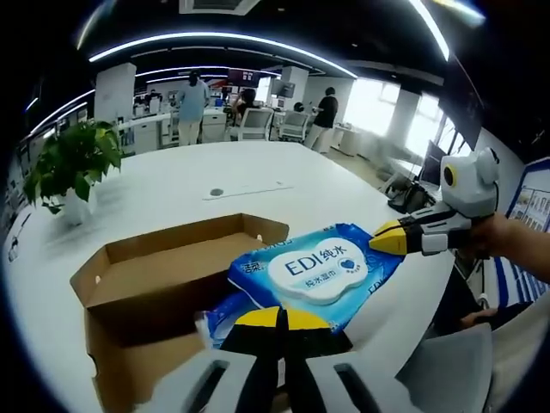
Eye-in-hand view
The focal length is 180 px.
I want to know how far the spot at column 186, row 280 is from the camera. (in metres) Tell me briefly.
About 0.181 m from the camera.
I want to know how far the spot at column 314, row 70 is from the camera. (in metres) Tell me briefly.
About 4.153 m from the camera.
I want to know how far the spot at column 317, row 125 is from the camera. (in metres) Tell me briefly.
About 2.968 m from the camera.
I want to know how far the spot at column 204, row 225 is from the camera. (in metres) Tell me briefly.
About 0.321 m from the camera.
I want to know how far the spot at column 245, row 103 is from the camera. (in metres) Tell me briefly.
About 2.116 m from the camera.
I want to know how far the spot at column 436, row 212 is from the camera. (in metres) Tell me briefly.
About 0.165 m from the camera.
